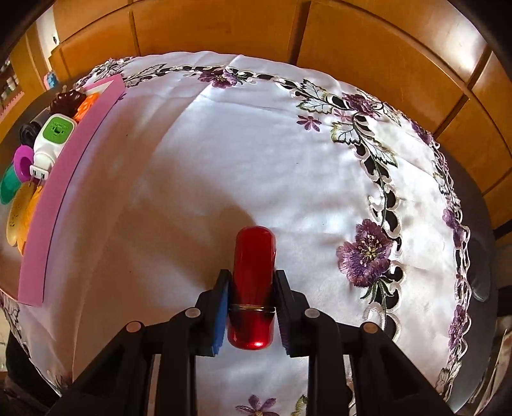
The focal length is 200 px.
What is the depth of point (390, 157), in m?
0.190
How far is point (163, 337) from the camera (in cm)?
6.6
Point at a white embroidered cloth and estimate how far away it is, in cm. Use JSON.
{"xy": [212, 145], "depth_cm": 16.5}
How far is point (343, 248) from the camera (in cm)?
13.9
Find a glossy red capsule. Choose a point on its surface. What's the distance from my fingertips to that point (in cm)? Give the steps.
Where the fingertips would meet: at (253, 277), depth ≈ 12.9 cm
Glossy red capsule: at (251, 311), depth ≈ 10.0 cm
Forward = object depth − fingertip depth = 10.0 − 12.9 = -2.9 cm
Right of the fingertips ≈ -0.1 cm
Down from the fingertips ≈ 1.1 cm
Total distance = √(forward² + right² + down²) = √((-2.9)² + (-0.1)² + 1.1²) = 3.1 cm
